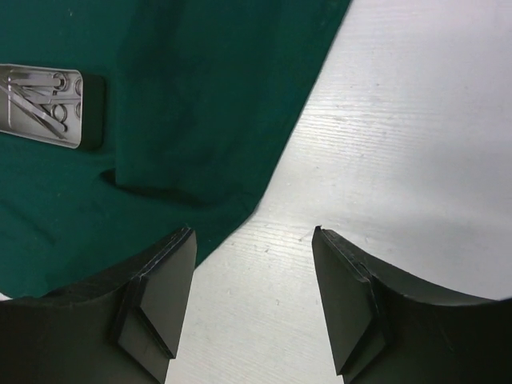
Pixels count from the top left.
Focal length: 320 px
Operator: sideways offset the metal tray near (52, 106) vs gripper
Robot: Left by 264 mm
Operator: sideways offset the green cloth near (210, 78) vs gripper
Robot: Left by 39 mm
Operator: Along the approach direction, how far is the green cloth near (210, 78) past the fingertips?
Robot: Approximately 195 mm
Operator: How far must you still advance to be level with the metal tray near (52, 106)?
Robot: Approximately 270 mm
